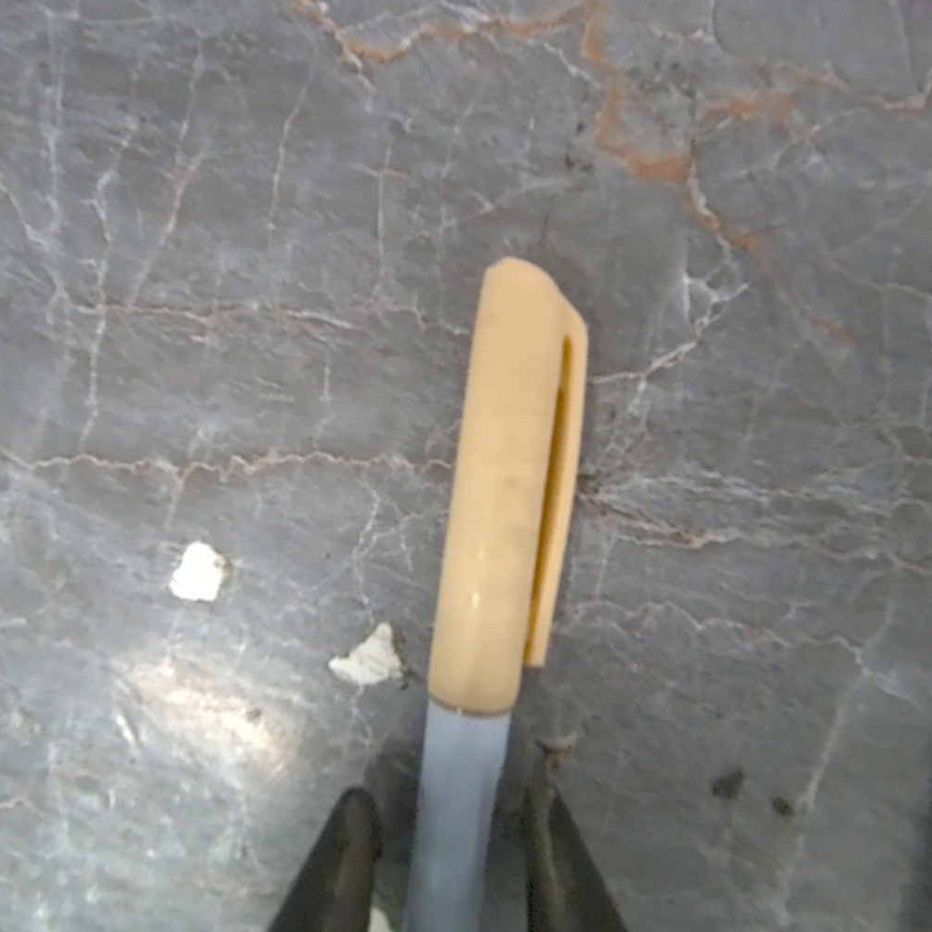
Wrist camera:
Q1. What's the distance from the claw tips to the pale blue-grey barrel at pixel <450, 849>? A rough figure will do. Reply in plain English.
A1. The gap from the gripper tips to the pale blue-grey barrel at pixel <450, 849> is around 1 cm.

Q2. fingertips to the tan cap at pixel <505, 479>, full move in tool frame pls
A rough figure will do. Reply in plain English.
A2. Using the gripper's own axes, the move from the fingertips to the tan cap at pixel <505, 479> is 1 cm to the right, 5 cm up and 1 cm forward.

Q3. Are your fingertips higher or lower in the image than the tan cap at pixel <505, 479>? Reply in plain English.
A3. In the image, the fingertips appear lower than the tan cap at pixel <505, 479>.

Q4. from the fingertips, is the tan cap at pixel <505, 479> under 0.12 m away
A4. yes

